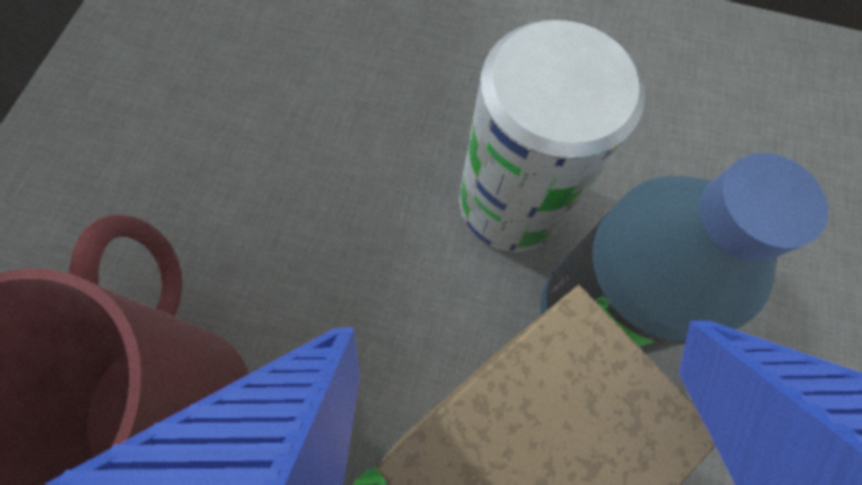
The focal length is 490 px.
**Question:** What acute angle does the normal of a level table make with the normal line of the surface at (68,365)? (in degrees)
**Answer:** 90°

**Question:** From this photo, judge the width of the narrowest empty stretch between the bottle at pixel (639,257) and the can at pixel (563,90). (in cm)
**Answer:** 1.6 centimetres

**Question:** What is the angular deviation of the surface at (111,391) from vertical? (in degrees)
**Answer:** 90°

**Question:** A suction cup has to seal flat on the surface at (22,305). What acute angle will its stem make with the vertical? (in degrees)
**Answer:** 90°

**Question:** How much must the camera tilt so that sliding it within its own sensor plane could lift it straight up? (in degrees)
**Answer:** 70°

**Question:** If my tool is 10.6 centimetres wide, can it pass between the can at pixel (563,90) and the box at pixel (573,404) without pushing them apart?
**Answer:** nope

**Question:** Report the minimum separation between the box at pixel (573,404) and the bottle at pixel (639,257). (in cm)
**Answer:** 3.0 centimetres

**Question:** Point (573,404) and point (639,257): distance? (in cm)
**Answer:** 7.4 centimetres

